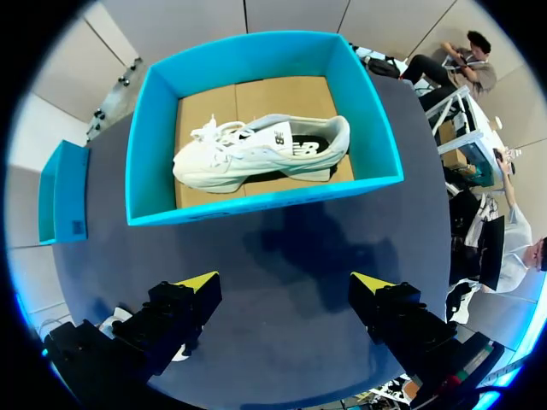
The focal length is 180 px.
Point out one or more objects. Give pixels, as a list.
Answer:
- teal shoebox [257,205]

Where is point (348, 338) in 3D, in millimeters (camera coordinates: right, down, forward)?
(146, 298, 320)

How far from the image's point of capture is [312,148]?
0.924 ft

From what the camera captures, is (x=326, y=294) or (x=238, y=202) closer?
(x=238, y=202)

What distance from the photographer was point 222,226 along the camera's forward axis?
12.51 inches

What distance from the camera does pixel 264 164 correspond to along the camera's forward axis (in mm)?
231

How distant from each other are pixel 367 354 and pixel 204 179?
0.551 meters

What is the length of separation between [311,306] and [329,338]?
106 mm

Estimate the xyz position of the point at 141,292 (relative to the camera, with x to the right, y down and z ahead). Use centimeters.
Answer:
(-35.0, 20.1, 29.8)

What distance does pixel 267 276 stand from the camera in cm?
31.9

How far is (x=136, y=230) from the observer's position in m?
0.305

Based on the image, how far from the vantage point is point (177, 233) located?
1.023 feet

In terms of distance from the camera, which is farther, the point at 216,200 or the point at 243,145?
the point at 216,200

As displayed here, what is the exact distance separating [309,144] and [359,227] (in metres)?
0.184

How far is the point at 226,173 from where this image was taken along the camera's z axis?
0.812 feet

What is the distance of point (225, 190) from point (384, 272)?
36.3 cm

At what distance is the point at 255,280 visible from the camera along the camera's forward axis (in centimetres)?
31.7

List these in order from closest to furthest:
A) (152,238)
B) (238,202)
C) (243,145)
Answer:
1. (238,202)
2. (243,145)
3. (152,238)
